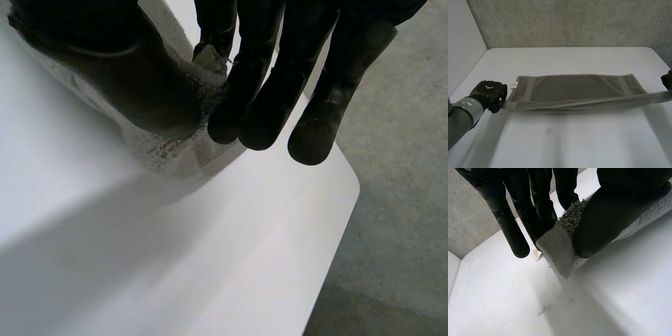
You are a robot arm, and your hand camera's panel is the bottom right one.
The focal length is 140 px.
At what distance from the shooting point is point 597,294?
0.685ft

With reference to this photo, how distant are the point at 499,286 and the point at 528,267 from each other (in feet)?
0.29

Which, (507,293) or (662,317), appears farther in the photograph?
(507,293)

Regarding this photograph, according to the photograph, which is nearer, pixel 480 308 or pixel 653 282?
pixel 653 282

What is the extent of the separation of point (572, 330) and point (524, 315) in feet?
0.32

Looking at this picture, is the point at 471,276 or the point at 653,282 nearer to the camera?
the point at 653,282

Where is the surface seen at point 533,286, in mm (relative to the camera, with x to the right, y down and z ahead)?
(-56, 69, 286)

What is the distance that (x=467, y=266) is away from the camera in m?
0.55

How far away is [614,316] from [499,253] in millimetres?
426

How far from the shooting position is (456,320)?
1.094ft

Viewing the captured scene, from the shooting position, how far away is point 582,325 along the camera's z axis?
18.7cm

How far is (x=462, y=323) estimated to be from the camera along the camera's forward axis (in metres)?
0.31

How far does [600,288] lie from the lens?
0.699 ft

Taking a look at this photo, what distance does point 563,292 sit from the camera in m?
0.24

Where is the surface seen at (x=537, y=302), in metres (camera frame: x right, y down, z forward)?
(-0.042, 0.090, 0.250)

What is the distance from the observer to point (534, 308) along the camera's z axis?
0.24 m

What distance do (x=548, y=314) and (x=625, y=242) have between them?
0.615 feet

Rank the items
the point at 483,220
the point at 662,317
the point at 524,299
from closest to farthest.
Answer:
the point at 662,317 → the point at 524,299 → the point at 483,220

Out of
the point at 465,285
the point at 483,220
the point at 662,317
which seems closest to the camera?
the point at 662,317

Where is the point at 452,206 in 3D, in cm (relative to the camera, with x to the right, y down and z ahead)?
(-45.1, -19.5, 57.0)

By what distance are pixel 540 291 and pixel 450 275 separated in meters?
0.45

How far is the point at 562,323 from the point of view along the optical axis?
20.0 centimetres

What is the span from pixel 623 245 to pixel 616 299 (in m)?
0.11
